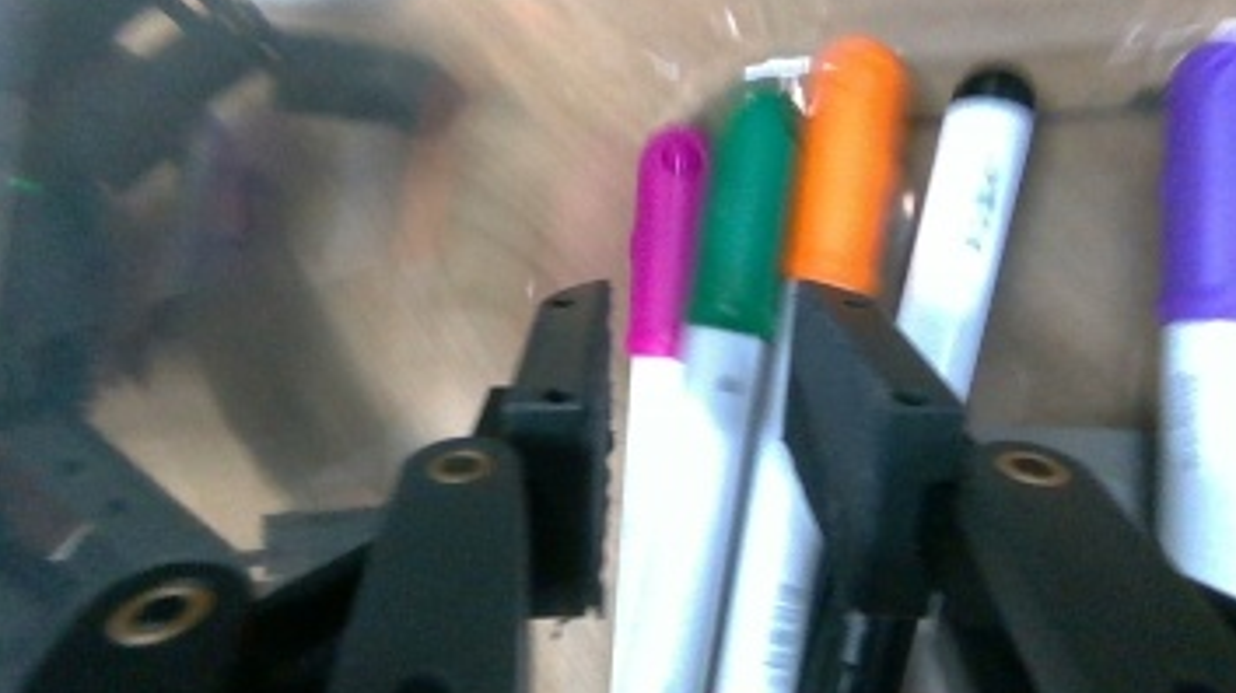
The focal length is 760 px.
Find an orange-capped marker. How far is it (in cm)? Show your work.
Pixel: (849, 155)
Edges: (799, 157), (900, 171)
Size in pixels = √((900 - 799)² + (171 - 157)²) = 102 px
Real size ≈ 1.9 cm
Distance from the camera = focal length × real size / size in pixels = 760 × 1.9 / 102 = 14.2 cm
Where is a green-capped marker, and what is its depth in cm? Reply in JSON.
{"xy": [744, 229], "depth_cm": 14.4}
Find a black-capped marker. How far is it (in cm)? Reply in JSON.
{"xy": [978, 190], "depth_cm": 13.7}
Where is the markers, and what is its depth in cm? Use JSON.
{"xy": [726, 421], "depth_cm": 14.3}
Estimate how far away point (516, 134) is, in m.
0.186
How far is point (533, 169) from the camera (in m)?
0.184
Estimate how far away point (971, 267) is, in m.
0.135
